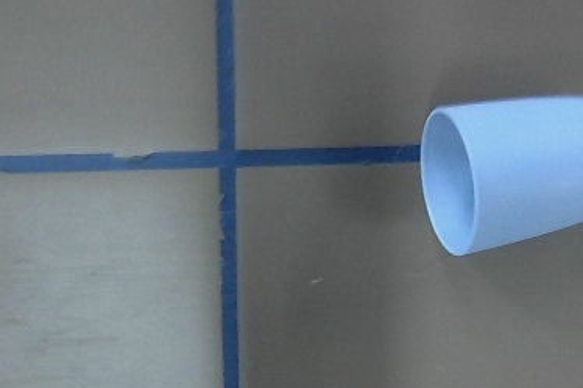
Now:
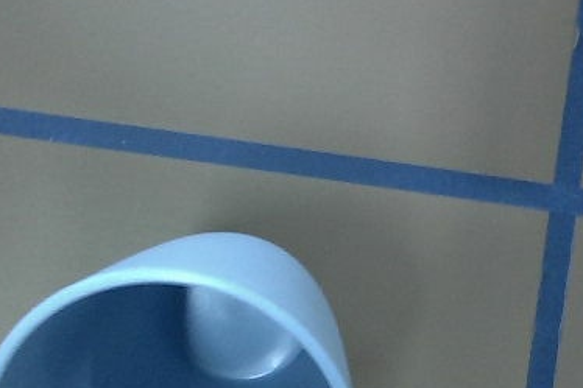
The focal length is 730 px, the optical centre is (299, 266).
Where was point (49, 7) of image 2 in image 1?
out of view
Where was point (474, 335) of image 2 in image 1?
out of view
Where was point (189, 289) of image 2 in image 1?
out of view
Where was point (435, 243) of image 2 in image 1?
out of view
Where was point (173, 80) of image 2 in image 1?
out of view
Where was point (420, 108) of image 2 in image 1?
out of view
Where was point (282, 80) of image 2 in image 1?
out of view
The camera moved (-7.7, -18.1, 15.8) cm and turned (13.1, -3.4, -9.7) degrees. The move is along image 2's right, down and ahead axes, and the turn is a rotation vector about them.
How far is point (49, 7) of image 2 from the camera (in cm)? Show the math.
Same point in image 1: out of view, so can't triangulate
Estimated depth ≈ 26.1 cm
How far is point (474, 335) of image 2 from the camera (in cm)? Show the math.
Same point in image 1: out of view, so can't triangulate
Estimated depth ≈ 26.1 cm
